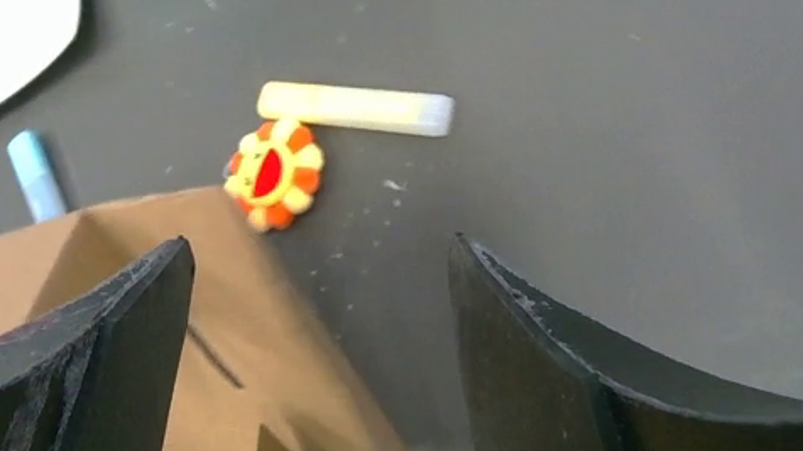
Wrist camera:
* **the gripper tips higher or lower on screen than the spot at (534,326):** higher
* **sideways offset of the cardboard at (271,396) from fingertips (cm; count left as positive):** +2.4
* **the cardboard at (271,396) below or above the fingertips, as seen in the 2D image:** below
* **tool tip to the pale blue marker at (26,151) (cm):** 40.0
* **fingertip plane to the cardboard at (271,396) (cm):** 2.6
